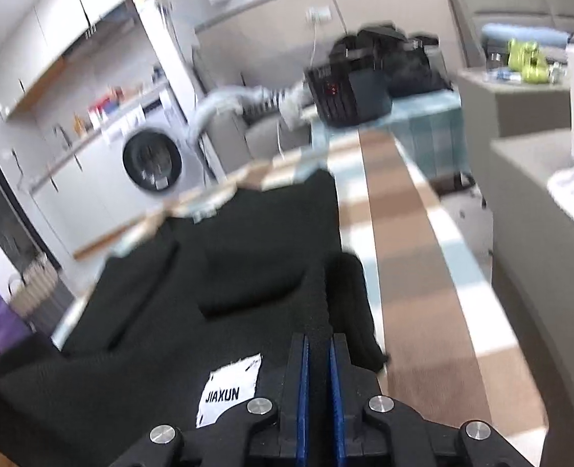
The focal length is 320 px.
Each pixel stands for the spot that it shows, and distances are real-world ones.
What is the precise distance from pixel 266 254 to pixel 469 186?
1.146 m

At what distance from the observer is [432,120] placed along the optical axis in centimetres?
101.5

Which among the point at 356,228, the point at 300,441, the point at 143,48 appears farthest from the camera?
the point at 143,48

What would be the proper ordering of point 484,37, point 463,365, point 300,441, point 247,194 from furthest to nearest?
point 484,37 > point 247,194 > point 463,365 > point 300,441

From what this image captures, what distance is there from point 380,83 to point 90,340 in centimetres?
117.5

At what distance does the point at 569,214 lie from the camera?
0.576 ft

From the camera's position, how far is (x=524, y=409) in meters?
0.133

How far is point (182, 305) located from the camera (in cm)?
37.2

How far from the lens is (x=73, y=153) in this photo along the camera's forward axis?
2.378 m

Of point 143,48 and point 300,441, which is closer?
point 300,441

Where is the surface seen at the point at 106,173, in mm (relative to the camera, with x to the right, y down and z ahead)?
(-1618, -566, 2439)

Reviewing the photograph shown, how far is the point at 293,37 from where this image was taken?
8.069 feet

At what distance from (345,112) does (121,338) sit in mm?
1012

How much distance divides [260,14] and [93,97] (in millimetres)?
1913

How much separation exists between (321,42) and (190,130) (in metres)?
1.512

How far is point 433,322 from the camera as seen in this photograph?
224 millimetres

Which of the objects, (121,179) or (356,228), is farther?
(121,179)

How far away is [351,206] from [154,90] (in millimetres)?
2162

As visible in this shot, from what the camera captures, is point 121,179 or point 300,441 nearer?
point 300,441

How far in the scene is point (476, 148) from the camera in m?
0.841

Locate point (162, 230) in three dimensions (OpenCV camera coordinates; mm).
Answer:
(-267, -11, 636)

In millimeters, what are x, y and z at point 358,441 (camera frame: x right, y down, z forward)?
(17, 51, 63)

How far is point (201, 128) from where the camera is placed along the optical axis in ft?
6.073
